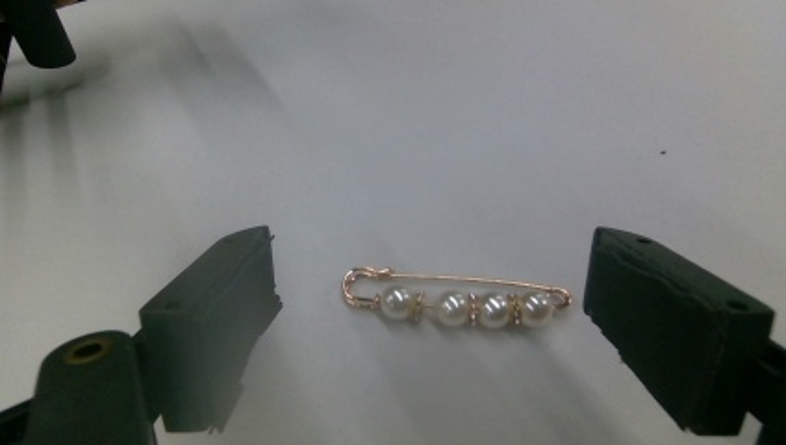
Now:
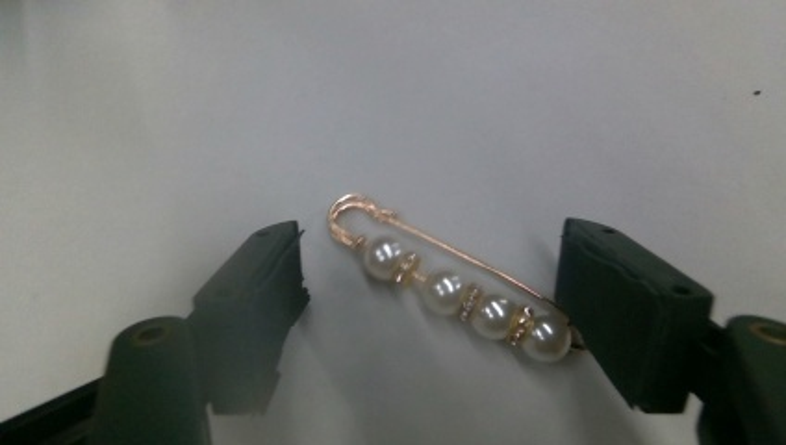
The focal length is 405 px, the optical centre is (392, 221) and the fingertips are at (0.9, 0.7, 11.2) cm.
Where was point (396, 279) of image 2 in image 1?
[415, 318]
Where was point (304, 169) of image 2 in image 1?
[318, 251]
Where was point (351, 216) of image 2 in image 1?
[361, 283]
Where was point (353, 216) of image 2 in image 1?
[362, 282]
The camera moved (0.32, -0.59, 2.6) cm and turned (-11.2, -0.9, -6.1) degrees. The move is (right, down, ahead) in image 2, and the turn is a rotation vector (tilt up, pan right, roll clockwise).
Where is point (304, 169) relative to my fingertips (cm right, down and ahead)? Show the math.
In image 1: (318, 251)
Lens distortion: small
Without the rotation = (318, 251) rotated by (11.2, 0.9, 6.1) degrees = (326, 164)
Disparity in x = 326 - 304 = 22 px
Pixels from centre = 326 - 392 = -66 px
Depth = (focal length * move right - pixels from centre * move ahead) / disparity = (405 * 0.32 - (-66) * 2.6) / 22 = (129.6 - (-171.6)) / 22 = 301.2 / 22 = 13.7 cm
Right of the camera = (x - centre x) * depth / focal length = (304 - 392) * 13.7 / 405 = -3.0 cm
Down from the camera = (y - centre y) * depth / focal length = (169 - 221) * 13.7 / 405 = -1.8 cm
From the fingertips = (right, down, depth) - fingertips = (-3.0, -1.8, 13.7) - (0.9, 0.7, 11.2) = (-3.9, -2.5, 2.5) cm
Between the fingers? no
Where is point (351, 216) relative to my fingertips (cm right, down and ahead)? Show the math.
In image 1: (361, 283)
Lens distortion: small
Without the rotation = (361, 283) rotated by (11.2, 0.9, 6.1) degrees = (366, 200)
Disparity in y = 200 - 216 = -16 px
Pixels from centre = 200 - 221 = -21 px
Depth = (focal length * move down - pixels from centre * move ahead) / disparity = (405 * (-0.59) - (-21) * 2.6) / (-16) = (-238.95 - (-54.6)) / (-16) = -184.35 / (-16) = 11.5 cm
Right of the camera = (x - centre x) * depth / focal length = (351 - 392) * 11.5 / 405 = -1.2 cm
Down from the camera = (y - centre y) * depth / focal length = (216 - 221) * 11.5 / 405 = -0.1 cm
From the fingertips = (right, down, depth) - fingertips = (-1.2, -0.1, 11.5) - (0.9, 0.7, 11.2) = (-2.1, -0.8, 0.3) cm
Between the fingers? maybe
